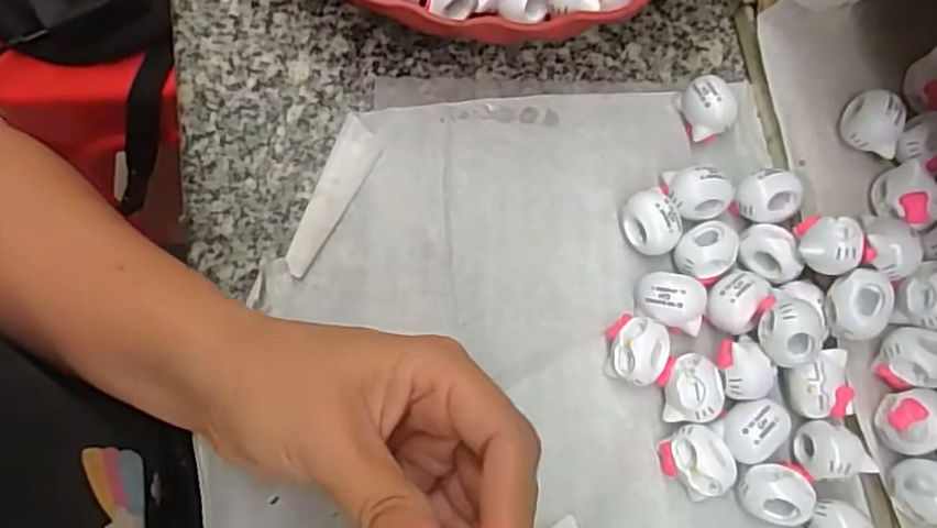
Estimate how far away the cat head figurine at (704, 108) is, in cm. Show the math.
Endpoints: (696, 77), (720, 133)
Physical size ~ 2.5 cm
Size in the image = sqrt((720 - 696)**2 + (133 - 77)**2) = 61 px
Focal length ~ 690 px
Distance from the camera = focal length * physical size / size in the image = 690 * 2.5 / 61 = 28.3 cm
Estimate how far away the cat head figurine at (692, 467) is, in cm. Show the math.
Endpoints: (676, 430), (722, 495)
Physical size ~ 2.9 cm
Size in the image = sqrt((722 - 676)**2 + (495 - 430)**2) = 80 px
Distance from the camera = focal length * physical size / size in the image = 690 * 2.9 / 80 = 25.0 cm
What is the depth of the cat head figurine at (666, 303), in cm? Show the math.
Endpoints: (637, 285), (705, 311)
Physical size ~ 2.8 cm
Size in the image = sqrt((705 - 637)**2 + (311 - 285)**2) = 73 px
Distance from the camera = focal length * physical size / size in the image = 690 * 2.8 / 73 = 26.5 cm
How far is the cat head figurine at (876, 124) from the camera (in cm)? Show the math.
Endpoints: (884, 89), (864, 151)
Physical size ~ 2.5 cm
Size in the image = sqrt((884 - 864)**2 + (151 - 89)**2) = 65 px
Distance from the camera = focal length * physical size / size in the image = 690 * 2.5 / 65 = 26.5 cm
